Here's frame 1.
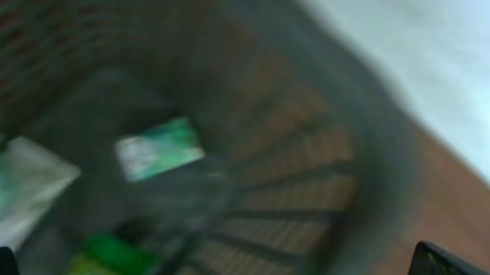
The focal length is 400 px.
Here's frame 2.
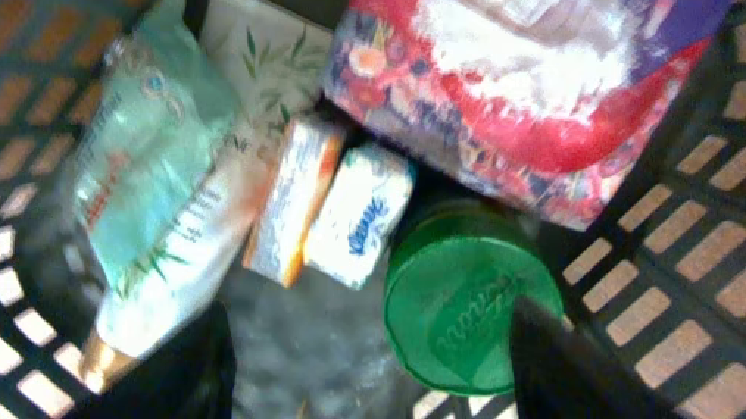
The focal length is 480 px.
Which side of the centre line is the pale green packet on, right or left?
left
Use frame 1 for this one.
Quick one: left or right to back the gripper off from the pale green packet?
right
